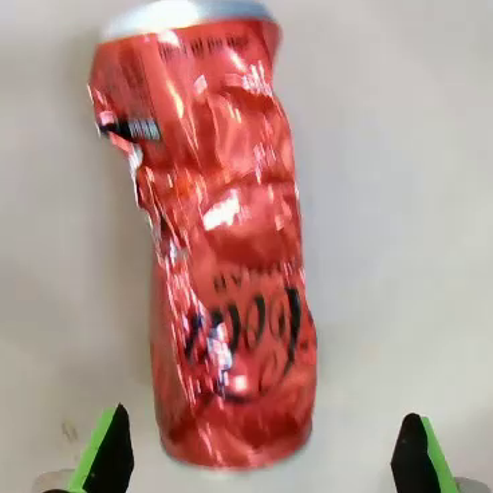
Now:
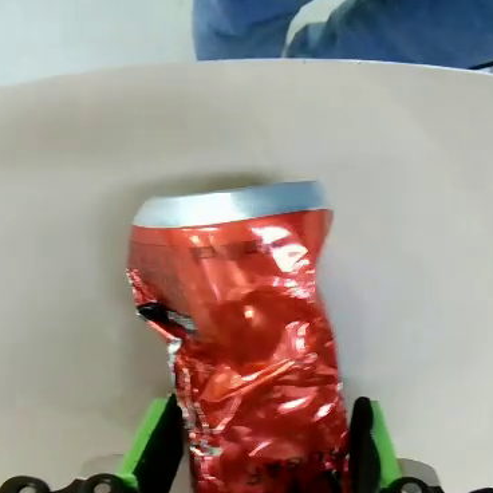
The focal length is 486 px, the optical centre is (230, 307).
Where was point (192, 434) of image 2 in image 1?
[158, 246]
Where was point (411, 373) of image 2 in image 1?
[360, 222]
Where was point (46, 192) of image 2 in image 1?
[12, 46]
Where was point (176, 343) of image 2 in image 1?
[138, 158]
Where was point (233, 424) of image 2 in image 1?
[198, 230]
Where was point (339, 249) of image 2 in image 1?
[288, 99]
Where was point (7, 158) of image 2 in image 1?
out of view
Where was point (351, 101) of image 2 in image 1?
out of view
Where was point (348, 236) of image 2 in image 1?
[296, 87]
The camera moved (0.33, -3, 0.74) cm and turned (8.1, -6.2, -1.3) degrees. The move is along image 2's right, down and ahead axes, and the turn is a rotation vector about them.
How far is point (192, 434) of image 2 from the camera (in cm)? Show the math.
Match in image 1: (158, 246)
Lens distortion: small
With the camera's turn undone = (158, 246) rotated by (-8.1, 6.2, 1.3) degrees = (212, 314)
Shift in y = 314 - 434 = -120 px
Pixels from centre = 314 - 307 = 7 px
Depth = (focal length * move down - pixels from centre * move ahead) / shift = (486 * (-3) - 7 * 0.74) / (-120) = (-1458 - 5.18) / (-120) = -1463.18 / (-120) = 12.2 cm
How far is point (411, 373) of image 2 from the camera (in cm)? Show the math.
Match in image 1: (360, 222)
Lens distortion: too large to triangulate
Depth ~ 16.9 cm
